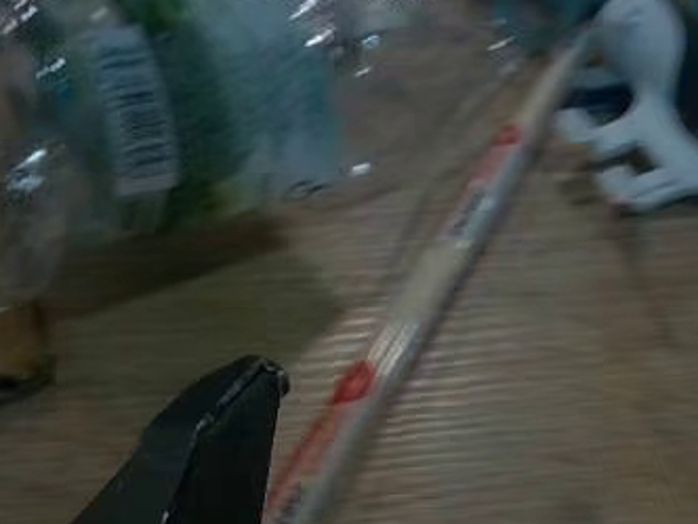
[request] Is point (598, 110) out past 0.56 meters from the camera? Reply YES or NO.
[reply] NO.
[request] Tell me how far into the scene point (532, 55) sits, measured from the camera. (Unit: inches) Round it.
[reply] 10 inches.
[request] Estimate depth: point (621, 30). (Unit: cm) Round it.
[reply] 24 centimeters.
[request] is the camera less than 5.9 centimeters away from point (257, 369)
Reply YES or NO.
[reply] NO.
